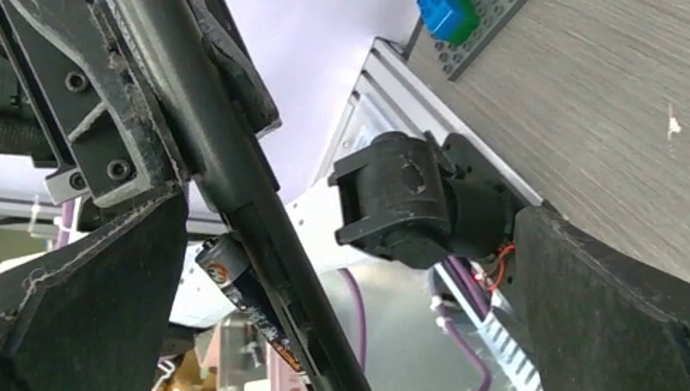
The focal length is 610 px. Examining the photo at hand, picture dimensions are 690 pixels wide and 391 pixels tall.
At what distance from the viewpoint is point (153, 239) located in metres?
0.130

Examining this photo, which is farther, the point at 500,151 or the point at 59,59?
the point at 500,151

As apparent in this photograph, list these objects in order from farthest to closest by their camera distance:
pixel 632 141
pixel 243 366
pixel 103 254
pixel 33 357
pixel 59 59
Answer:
1. pixel 243 366
2. pixel 632 141
3. pixel 59 59
4. pixel 103 254
5. pixel 33 357

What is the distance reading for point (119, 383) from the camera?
113 millimetres

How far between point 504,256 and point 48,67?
0.383 meters

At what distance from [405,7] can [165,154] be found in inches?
25.09

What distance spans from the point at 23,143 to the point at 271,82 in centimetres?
45.2

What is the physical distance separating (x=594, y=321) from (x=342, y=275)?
2.102ft

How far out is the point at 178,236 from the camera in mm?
146

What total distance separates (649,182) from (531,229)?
0.307 metres

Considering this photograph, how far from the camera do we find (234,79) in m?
0.127

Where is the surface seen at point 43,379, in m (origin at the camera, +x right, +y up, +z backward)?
(-0.041, -0.025, -0.087)

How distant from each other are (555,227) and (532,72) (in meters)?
0.412

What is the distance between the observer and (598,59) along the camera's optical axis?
1.449ft

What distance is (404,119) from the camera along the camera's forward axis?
658 millimetres

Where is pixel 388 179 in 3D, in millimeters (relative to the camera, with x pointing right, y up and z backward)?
(31, 12, -425)

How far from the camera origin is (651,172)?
0.397 metres

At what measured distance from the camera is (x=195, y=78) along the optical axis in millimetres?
120

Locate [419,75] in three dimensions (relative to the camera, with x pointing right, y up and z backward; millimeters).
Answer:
(81, 130, -646)

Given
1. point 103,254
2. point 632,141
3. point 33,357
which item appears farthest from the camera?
point 632,141

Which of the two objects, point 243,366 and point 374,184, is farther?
point 243,366

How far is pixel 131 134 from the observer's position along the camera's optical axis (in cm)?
12.3

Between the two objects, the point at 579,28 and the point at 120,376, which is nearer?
the point at 120,376
